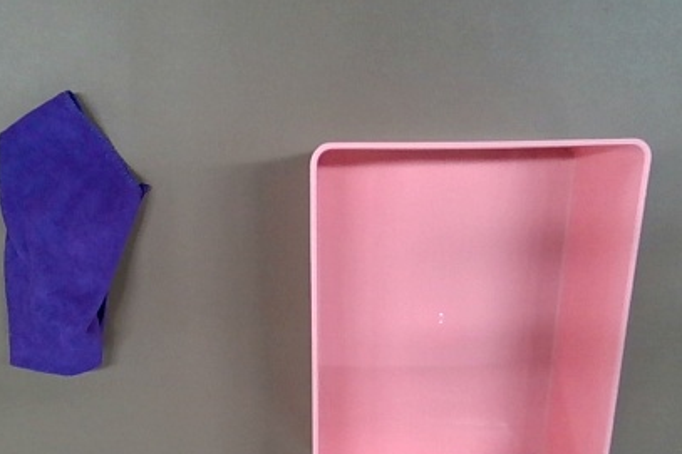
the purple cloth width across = 10.5 cm.
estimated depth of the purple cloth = 53.7 cm.
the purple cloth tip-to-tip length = 23.5 cm.
